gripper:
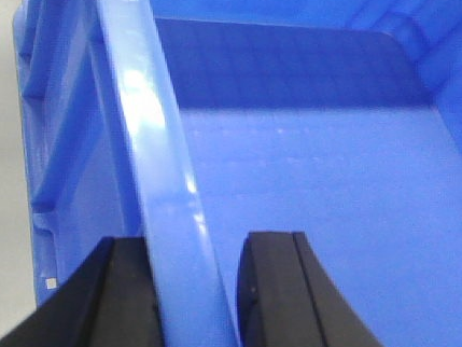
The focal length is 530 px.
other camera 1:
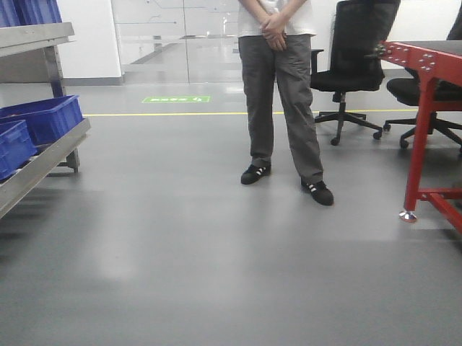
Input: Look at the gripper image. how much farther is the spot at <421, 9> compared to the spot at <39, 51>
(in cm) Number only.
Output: 13.9
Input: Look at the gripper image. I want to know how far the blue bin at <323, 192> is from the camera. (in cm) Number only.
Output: 34.8
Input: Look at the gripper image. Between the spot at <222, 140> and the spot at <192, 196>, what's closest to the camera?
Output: spot at <192, 196>
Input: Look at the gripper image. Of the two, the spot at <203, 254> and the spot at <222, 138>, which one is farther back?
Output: spot at <222, 138>
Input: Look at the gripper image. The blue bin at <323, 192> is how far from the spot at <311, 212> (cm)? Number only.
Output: 1.9
